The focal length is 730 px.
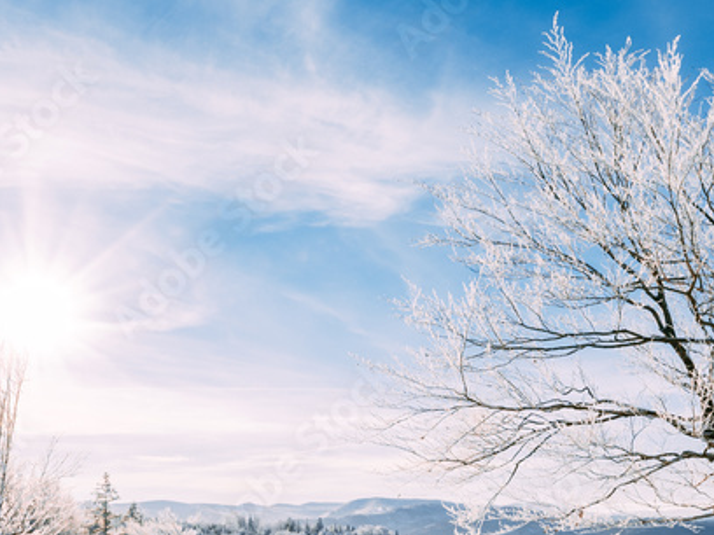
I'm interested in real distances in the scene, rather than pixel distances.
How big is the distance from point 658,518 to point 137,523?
4440cm

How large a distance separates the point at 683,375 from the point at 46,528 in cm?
1238

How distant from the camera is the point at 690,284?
8.05 meters

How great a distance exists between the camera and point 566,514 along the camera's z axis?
8500 mm

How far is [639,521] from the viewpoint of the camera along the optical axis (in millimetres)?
8336

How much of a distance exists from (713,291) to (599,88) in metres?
2.76

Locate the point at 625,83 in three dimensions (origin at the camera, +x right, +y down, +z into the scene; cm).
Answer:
(325, -224, 856)

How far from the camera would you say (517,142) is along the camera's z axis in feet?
30.6

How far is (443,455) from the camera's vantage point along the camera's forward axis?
8.90m

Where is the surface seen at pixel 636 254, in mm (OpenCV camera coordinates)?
(3170, -170, 8124)

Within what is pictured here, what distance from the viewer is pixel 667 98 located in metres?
8.00

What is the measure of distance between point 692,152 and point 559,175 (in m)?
1.69

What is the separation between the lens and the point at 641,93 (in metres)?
8.41

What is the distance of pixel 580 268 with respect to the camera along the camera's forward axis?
8632mm

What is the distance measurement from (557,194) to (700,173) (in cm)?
162

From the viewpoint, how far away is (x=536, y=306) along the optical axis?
336 inches

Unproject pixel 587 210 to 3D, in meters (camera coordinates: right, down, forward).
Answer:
(2.77, -0.70, 8.60)
